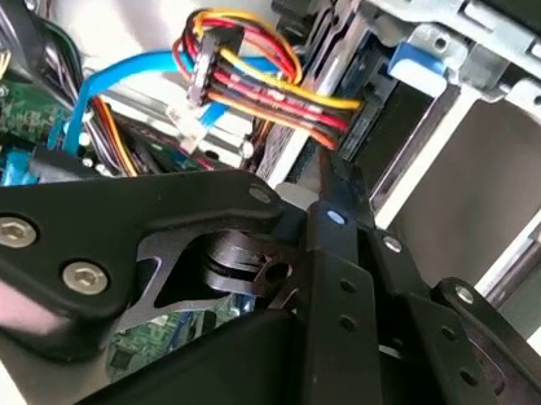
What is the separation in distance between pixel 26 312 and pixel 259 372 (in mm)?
34

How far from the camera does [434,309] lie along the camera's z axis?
10.1 cm

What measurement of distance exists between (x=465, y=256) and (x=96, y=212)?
17.9 centimetres

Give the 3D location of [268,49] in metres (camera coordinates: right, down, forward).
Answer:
(-0.001, -0.057, 0.193)

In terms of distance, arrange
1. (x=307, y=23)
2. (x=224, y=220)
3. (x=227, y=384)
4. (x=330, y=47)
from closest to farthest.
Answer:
(x=227, y=384) → (x=224, y=220) → (x=330, y=47) → (x=307, y=23)

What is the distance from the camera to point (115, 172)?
28.2 cm

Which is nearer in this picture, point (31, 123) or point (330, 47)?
point (330, 47)

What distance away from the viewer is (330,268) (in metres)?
0.098

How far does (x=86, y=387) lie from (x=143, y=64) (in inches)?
4.53

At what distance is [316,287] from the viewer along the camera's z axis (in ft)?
0.297

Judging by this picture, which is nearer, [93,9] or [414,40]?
[414,40]

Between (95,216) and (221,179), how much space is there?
3.5 cm

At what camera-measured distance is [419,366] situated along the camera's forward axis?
8.8cm

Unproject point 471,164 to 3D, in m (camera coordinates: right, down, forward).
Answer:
(0.100, -0.019, 0.251)

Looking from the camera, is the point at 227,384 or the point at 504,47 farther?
the point at 504,47

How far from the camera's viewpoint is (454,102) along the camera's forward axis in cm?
15.6

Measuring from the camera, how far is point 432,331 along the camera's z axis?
3.65 inches

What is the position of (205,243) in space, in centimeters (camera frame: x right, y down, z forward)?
(-1.4, 0.9, 11.3)

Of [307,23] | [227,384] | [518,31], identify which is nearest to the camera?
[227,384]

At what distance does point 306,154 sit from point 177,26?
0.538 ft

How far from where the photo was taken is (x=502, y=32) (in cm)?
13.1

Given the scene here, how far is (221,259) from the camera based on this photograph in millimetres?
115

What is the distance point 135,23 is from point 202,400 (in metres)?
0.273
